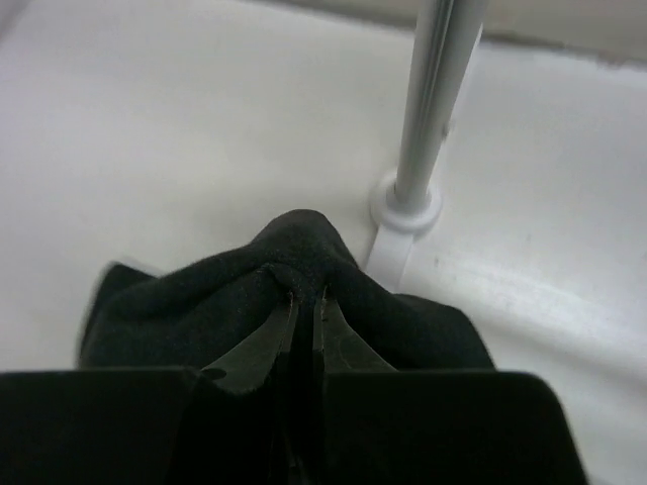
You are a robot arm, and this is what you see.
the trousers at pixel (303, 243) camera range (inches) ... 6.6
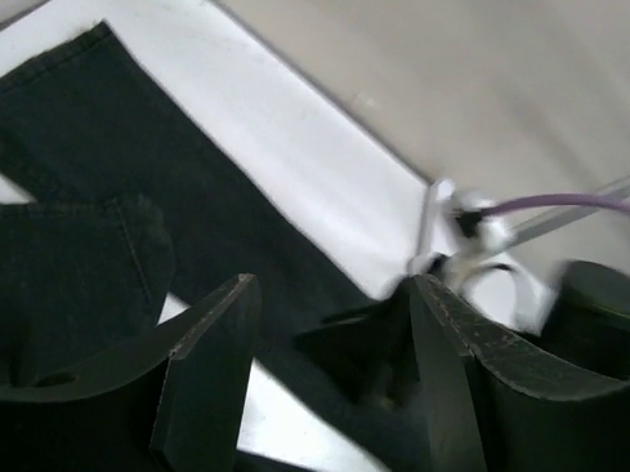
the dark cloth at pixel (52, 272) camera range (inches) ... 16.4
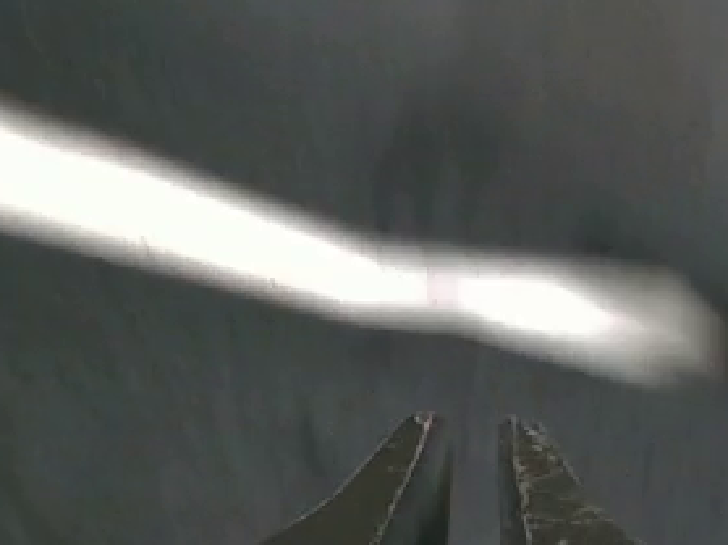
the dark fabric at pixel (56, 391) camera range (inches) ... 9.8
